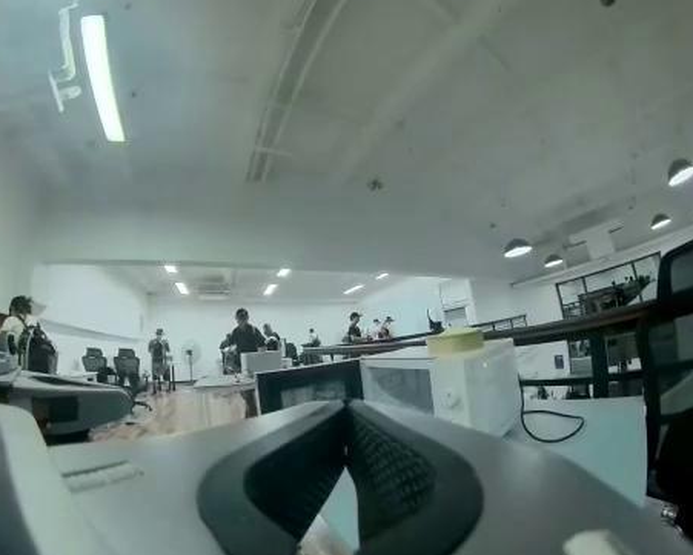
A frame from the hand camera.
The camera depth at pixel (461, 217) is 4.47 metres.
Of pixel (380, 219) and pixel (466, 271), the camera is closer to pixel (380, 219).
The estimated distance from pixel (380, 219) to pixel (466, 271) is 2.35 metres.
